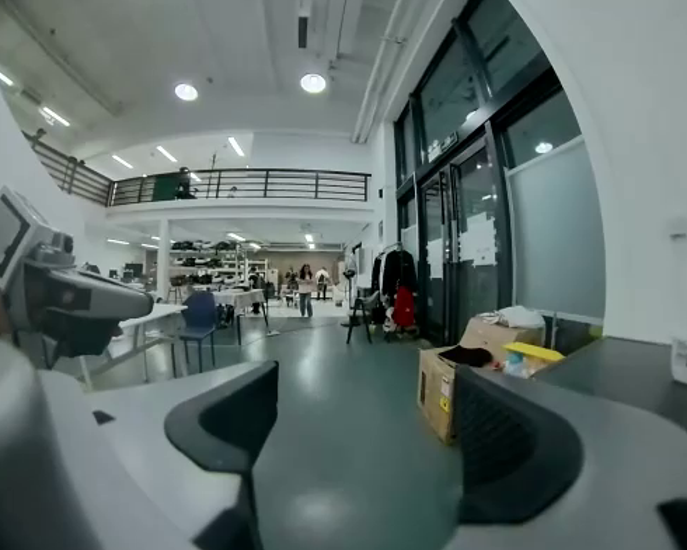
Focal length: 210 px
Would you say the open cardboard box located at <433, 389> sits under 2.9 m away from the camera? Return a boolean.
true
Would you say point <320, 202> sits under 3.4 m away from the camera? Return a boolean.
false
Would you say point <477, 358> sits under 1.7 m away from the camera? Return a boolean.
true
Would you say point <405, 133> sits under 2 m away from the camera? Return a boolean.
false
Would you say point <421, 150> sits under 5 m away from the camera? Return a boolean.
true
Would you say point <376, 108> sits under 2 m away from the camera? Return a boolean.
false
